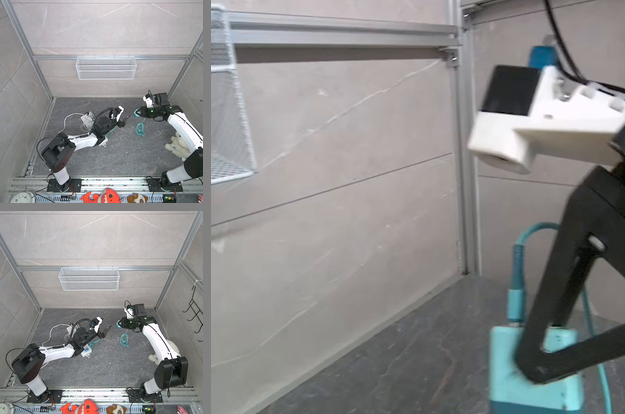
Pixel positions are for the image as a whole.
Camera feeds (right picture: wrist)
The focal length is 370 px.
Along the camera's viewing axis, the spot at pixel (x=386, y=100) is 606 mm out.
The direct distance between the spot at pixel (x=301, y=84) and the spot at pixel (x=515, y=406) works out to 458 mm.
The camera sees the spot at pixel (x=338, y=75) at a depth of 542 mm.
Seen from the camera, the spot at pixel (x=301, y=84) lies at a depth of 506 mm.
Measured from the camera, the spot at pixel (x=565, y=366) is 149 mm away.
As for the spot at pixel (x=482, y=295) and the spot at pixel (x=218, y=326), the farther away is the spot at pixel (x=482, y=295).
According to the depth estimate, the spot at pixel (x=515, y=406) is 162 mm from the camera.
